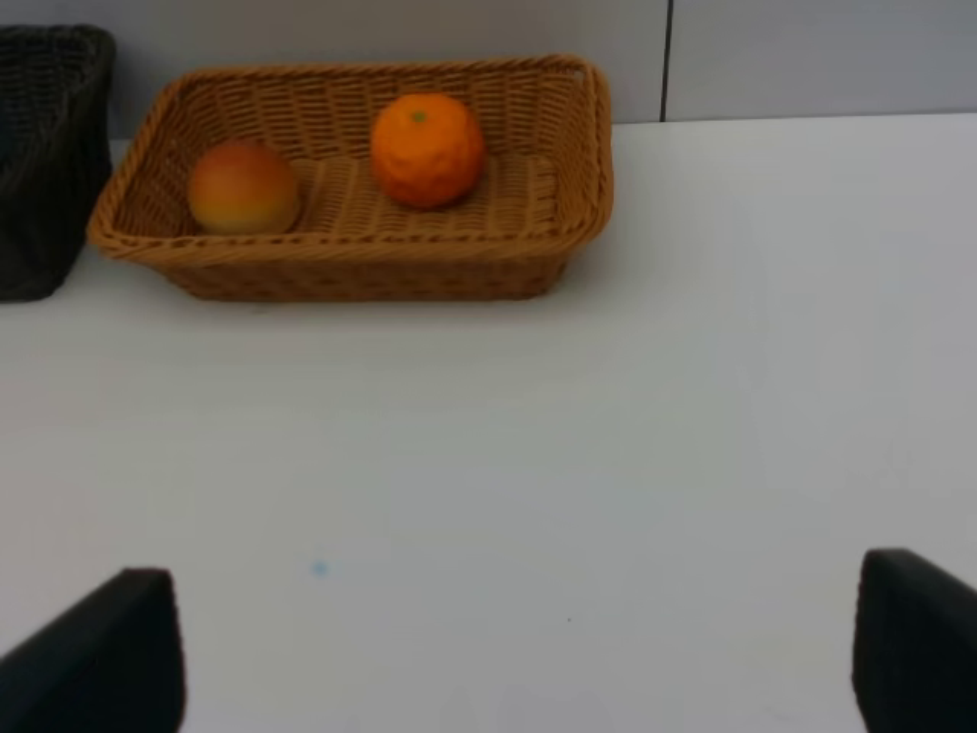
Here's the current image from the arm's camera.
depth from camera for the tan basket at [504, 243]
49 centimeters
